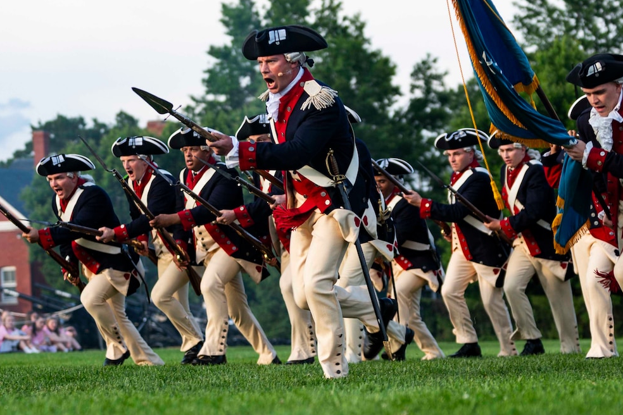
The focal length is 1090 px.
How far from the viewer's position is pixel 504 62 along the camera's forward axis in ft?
27.0

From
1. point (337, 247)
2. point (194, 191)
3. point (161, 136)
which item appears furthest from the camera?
point (161, 136)

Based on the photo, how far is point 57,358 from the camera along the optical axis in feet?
56.2

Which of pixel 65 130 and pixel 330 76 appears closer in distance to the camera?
pixel 330 76

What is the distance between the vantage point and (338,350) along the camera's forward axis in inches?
282

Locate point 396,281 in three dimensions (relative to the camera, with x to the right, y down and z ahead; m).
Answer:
(0.98, 0.86, 12.69)

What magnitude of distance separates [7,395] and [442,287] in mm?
6825

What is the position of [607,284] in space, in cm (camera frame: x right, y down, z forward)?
(241, 63, 887)

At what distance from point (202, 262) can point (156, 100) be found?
4.41 m

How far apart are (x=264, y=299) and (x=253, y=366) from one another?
3814 centimetres

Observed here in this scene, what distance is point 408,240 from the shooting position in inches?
498

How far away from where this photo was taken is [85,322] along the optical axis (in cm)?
2879

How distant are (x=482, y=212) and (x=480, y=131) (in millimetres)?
941

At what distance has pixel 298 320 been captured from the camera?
11.6m

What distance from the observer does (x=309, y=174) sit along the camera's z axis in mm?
7344

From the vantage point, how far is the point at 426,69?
1838 inches

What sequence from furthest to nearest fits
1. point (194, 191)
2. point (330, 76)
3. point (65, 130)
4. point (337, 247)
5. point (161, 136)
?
point (65, 130), point (161, 136), point (330, 76), point (194, 191), point (337, 247)

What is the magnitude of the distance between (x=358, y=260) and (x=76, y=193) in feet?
10.9

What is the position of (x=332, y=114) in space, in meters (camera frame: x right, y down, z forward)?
(0.14, -0.62, 7.24)

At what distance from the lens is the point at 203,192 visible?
448 inches

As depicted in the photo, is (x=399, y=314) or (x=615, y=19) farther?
(x=615, y=19)

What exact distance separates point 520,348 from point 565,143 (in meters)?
14.2
